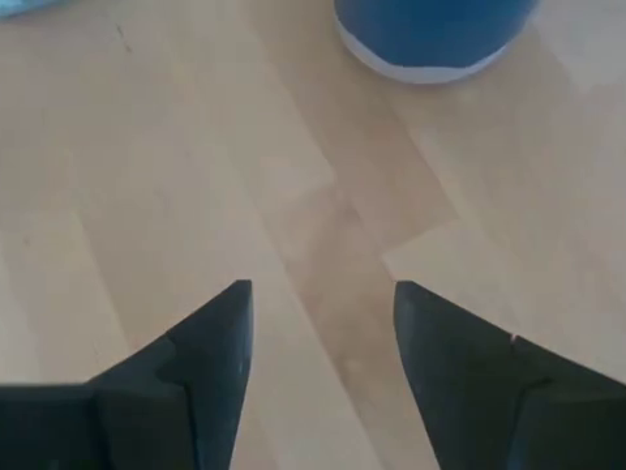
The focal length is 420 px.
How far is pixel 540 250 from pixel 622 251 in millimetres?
37

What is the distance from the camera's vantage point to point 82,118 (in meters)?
0.233

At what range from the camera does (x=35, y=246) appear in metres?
0.218

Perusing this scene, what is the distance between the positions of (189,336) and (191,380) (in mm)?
12

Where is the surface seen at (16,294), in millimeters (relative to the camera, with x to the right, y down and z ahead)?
(-159, 32, 213)

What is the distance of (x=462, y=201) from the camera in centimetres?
22.0

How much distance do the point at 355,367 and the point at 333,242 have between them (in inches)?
2.42

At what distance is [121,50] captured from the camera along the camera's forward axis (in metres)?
0.242

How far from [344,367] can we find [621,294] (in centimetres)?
13.3

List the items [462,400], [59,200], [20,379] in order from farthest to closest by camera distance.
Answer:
[59,200] → [20,379] → [462,400]

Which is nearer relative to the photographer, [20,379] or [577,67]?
[20,379]

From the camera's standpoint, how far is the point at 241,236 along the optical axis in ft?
0.715

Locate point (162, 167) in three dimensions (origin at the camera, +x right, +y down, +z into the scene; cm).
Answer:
(-8.3, -3.7, 22.7)

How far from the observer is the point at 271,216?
0.220 meters

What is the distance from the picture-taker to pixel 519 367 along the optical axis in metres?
0.065

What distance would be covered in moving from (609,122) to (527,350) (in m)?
0.209

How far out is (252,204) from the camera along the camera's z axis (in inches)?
8.72

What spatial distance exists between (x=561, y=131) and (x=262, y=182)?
0.156 meters

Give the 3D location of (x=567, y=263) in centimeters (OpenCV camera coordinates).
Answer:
(12.1, 1.3, 21.3)

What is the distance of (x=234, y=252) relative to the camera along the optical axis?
0.709 ft

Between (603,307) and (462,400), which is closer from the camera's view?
(462,400)

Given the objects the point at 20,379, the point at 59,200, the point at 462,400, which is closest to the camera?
the point at 462,400
